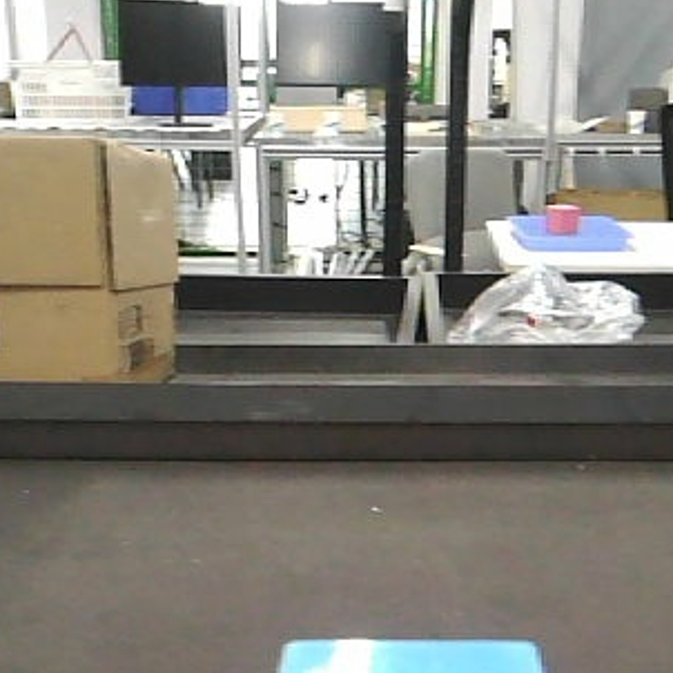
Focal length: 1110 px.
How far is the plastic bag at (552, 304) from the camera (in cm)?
172.9
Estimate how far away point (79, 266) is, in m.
1.00
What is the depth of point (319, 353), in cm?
123.7
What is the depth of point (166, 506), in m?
0.94
